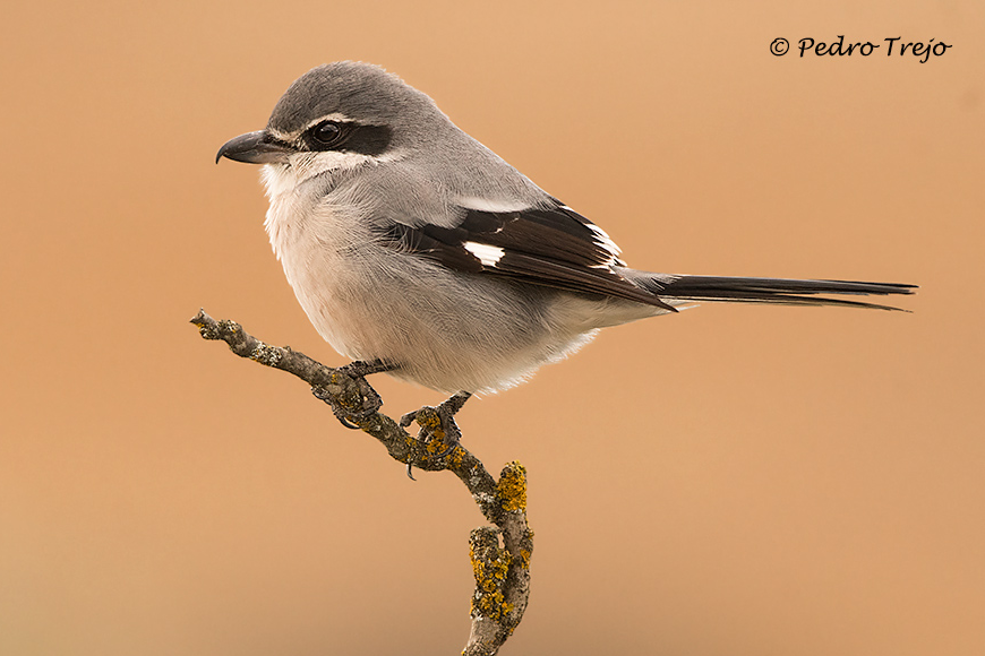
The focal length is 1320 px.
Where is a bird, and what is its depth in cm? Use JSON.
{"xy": [453, 248], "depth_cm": 41.9}
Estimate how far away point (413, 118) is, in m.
0.448
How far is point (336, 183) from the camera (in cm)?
43.6
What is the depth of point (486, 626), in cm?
37.9
